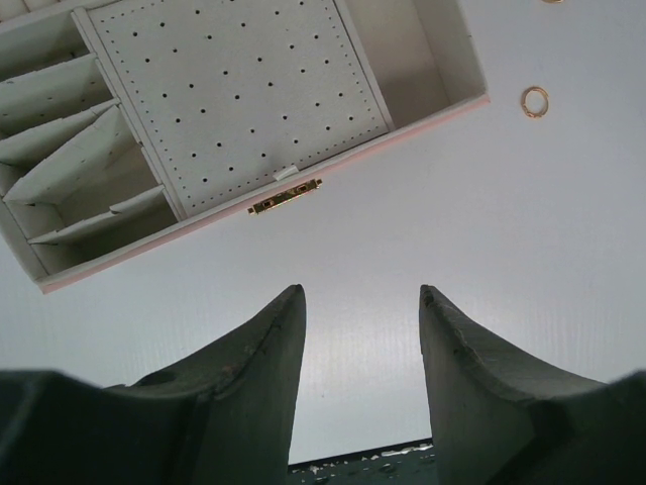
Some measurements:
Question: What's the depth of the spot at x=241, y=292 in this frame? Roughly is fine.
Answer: About 0.29 metres

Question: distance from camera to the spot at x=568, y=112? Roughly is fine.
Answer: About 0.30 metres

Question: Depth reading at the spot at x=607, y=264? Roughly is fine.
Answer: About 0.32 metres

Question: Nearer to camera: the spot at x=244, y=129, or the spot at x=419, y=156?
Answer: The spot at x=244, y=129

